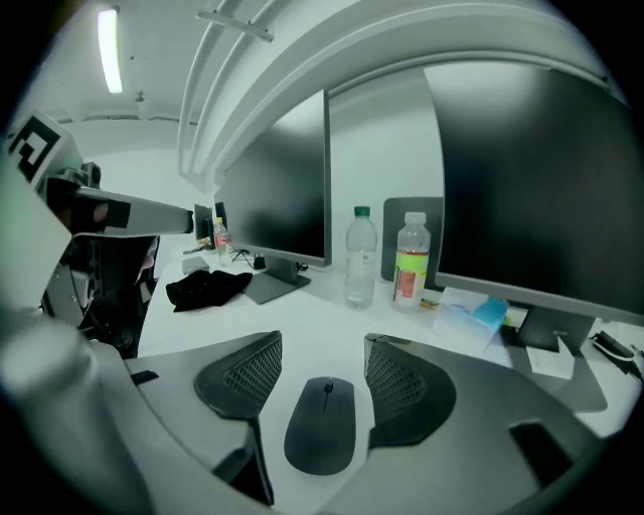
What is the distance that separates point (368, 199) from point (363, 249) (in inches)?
19.27

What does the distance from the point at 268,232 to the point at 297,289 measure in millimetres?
185

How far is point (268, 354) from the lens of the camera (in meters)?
0.090

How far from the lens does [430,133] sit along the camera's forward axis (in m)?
0.429

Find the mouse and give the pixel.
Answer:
(322, 427)

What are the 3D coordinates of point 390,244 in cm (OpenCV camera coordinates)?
(18.3, -3.8, 38.9)

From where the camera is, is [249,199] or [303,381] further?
[249,199]

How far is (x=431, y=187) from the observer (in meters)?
0.492

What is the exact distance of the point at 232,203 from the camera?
0.498m

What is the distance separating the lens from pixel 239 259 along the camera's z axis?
2.632 feet

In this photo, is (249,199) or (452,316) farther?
(249,199)

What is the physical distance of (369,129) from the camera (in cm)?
58.2

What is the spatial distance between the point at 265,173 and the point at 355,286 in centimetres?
33.3

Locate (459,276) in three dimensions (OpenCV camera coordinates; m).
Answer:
(0.164, 0.021, 0.147)

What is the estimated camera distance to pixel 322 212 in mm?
232

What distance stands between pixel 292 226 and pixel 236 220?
1.073 ft

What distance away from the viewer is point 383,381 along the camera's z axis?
80 millimetres

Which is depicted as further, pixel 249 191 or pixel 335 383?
pixel 249 191
